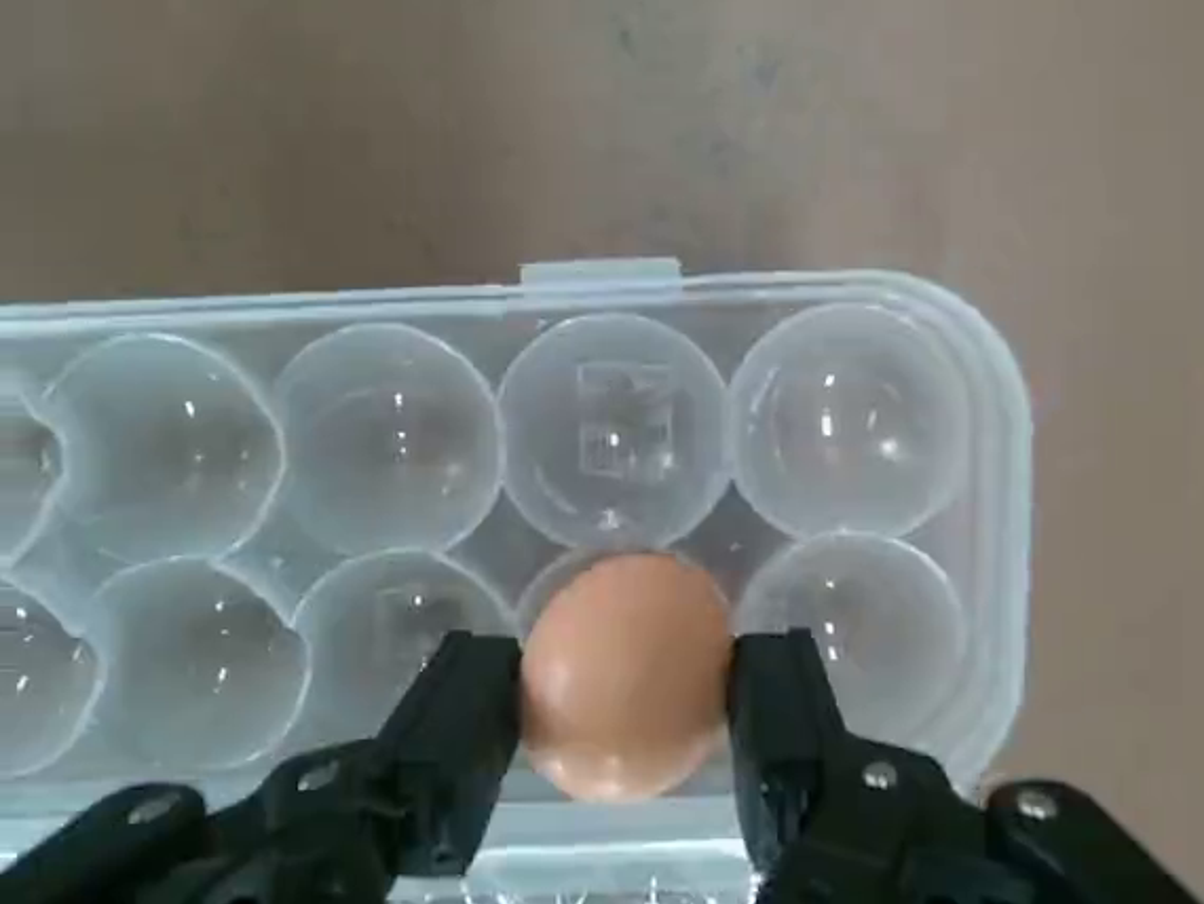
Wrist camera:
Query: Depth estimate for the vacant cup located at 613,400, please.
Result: 17.6 centimeters.
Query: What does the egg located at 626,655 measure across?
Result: 3.1 centimeters.
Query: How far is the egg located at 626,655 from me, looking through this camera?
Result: 12.2 centimeters.
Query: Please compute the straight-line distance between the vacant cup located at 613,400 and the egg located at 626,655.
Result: 6.7 centimeters.
